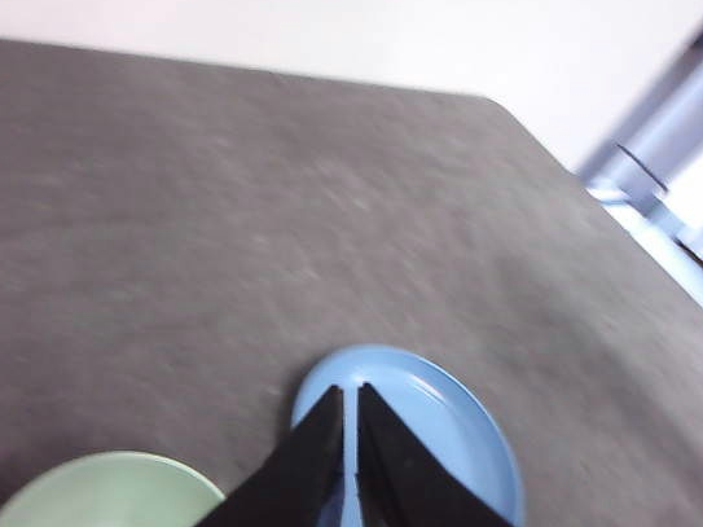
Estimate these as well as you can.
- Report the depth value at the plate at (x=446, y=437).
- Somewhere near 52.1 centimeters.
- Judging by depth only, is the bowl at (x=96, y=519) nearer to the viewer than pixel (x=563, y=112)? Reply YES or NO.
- YES
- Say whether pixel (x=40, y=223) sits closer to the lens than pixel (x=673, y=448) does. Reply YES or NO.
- YES
